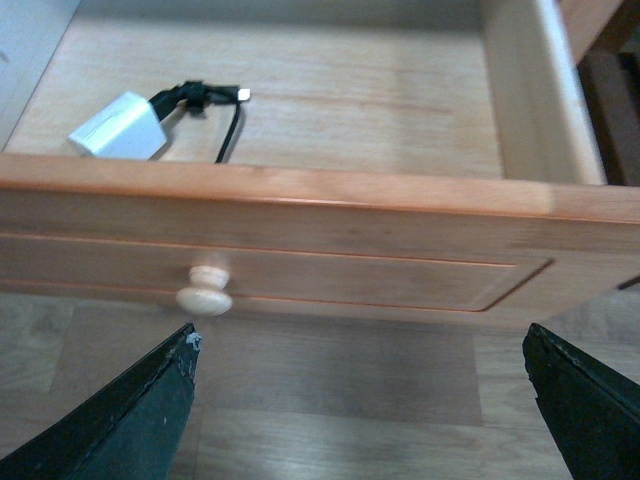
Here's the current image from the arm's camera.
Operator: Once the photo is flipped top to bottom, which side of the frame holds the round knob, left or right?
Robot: Left.
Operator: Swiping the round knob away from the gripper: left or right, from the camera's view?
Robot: Left.
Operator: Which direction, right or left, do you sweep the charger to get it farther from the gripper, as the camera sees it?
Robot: Left.
